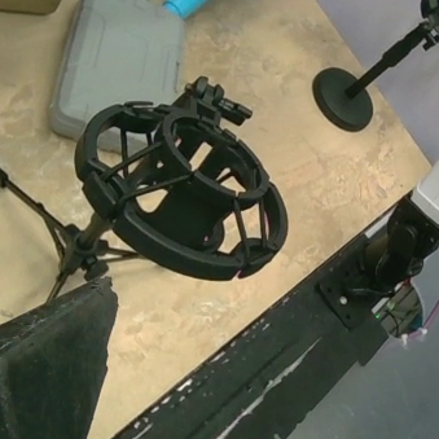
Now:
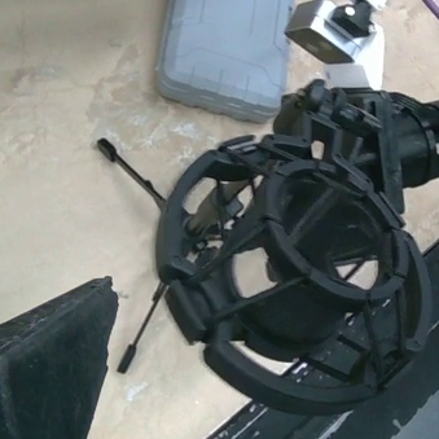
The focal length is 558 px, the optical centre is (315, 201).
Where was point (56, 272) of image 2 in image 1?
out of view
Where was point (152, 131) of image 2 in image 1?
[43, 163]
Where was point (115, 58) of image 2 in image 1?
[9, 96]
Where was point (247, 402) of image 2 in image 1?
[132, 418]
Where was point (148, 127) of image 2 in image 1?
[39, 159]
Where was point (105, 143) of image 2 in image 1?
out of view
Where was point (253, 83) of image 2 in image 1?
hidden
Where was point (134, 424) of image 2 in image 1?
out of view
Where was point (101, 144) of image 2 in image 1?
out of view
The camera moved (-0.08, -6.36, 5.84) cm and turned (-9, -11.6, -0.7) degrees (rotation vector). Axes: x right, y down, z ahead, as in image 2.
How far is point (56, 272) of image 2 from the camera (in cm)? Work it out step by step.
In image 1: out of view, so can't triangulate
Estimated depth: about 45.1 cm
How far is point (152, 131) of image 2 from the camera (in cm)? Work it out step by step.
In image 1: (43, 163)
Lens distortion: small
With the camera's turn undone = (43, 163) rotated by (9, 11.6, 0.7) degrees = (169, 77)
Disparity in y = 77 - 131 = -54 px
Pixels from centre = 77 - 201 = -124 px
Depth = (focal length * move down - pixels from centre * move ahead) / disparity = (558 * (-6.36) - (-124) * 5.84) / (-54) = (-3548.88 - (-724.16)) / (-54) = -2824.72 / (-54) = 52.3 cm
